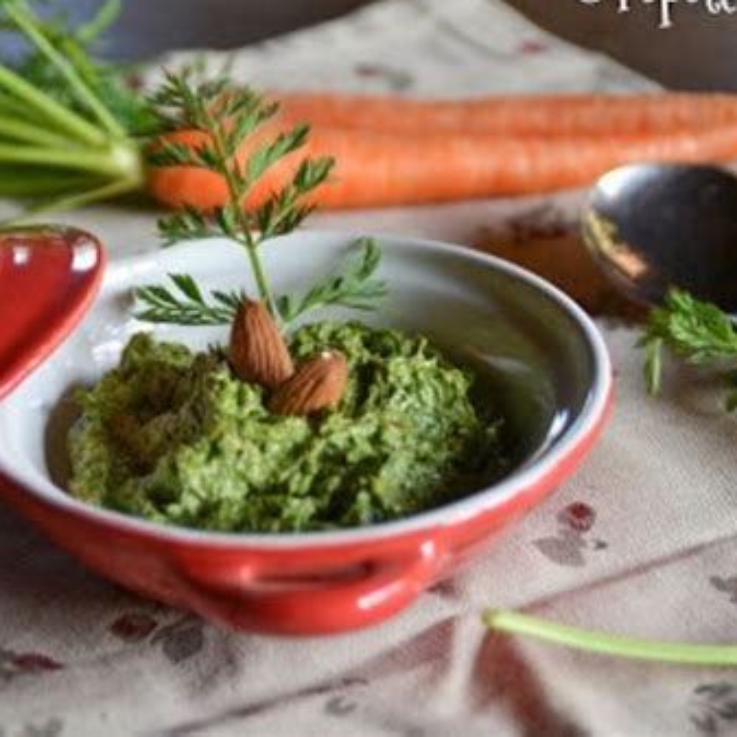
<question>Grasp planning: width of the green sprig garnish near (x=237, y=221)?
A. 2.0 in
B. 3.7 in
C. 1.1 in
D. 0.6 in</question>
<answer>A</answer>
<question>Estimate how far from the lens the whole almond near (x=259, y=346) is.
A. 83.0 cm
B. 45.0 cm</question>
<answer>B</answer>
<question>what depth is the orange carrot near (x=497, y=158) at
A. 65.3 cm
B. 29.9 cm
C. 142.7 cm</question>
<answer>A</answer>
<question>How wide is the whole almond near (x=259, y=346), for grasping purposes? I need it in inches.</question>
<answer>0.4 in</answer>
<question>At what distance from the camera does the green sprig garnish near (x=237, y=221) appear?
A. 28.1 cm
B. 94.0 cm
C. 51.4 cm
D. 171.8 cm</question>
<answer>C</answer>
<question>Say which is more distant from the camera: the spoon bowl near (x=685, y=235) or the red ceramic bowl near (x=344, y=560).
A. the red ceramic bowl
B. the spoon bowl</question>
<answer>B</answer>
